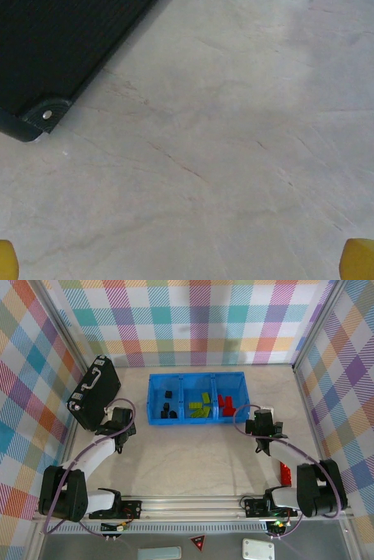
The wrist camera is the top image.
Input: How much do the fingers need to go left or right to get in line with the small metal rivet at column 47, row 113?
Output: 7.6 centimeters left
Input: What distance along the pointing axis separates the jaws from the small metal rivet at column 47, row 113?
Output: 11.0 centimeters
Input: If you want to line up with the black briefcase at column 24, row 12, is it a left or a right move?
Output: Left
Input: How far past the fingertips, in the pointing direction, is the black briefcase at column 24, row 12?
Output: 8.8 centimeters
